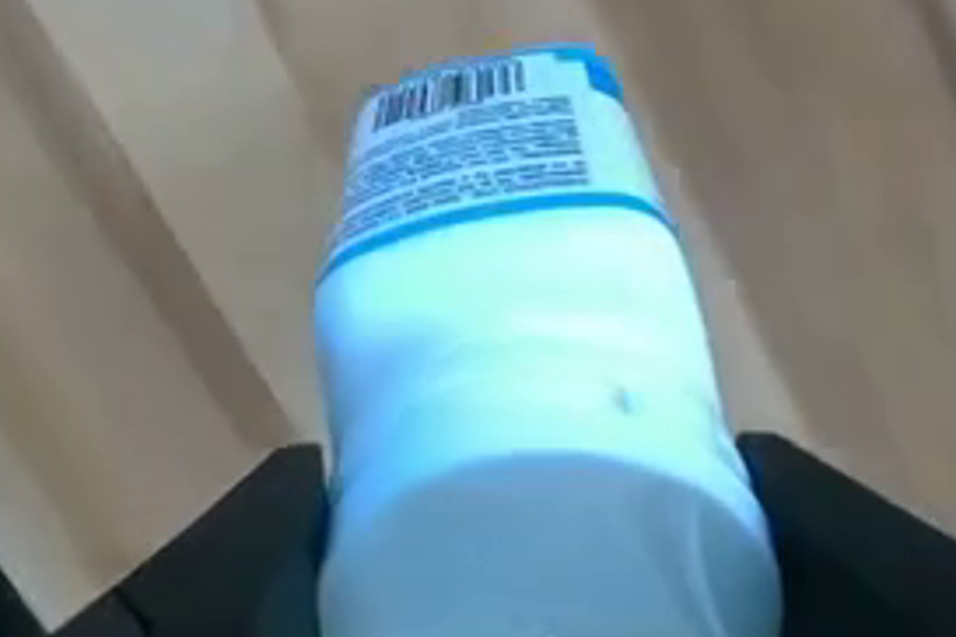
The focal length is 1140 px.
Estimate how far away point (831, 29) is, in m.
0.161
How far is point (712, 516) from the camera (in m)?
0.082
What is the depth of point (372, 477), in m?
0.088
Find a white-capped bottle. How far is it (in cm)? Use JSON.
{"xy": [551, 579], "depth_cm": 8.4}
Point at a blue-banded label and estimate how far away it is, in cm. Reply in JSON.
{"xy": [495, 134], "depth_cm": 11.4}
